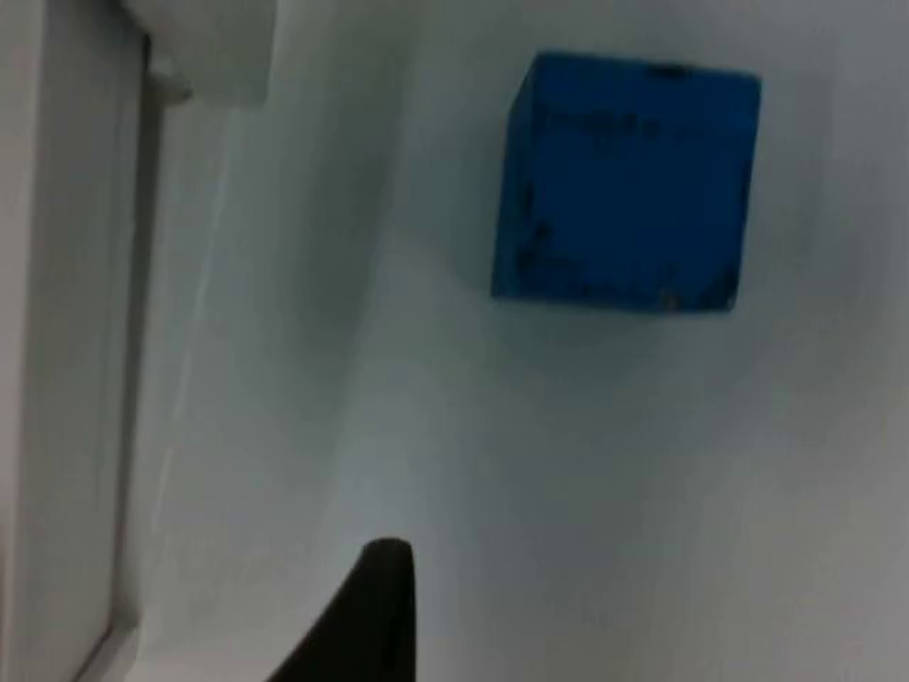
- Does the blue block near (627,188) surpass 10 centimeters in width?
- nope
